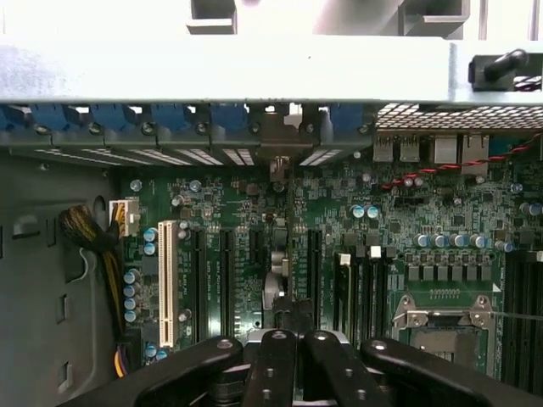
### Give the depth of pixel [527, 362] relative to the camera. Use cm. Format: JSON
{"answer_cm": 24.3}

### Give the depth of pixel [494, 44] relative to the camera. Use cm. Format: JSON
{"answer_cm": 8.7}

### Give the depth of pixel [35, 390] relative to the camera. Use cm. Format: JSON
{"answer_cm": 15.9}

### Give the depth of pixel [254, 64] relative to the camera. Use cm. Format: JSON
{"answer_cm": 8.5}

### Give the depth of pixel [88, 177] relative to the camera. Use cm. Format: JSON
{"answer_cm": 20.4}

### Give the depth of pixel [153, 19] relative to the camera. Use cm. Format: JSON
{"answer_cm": 24.7}

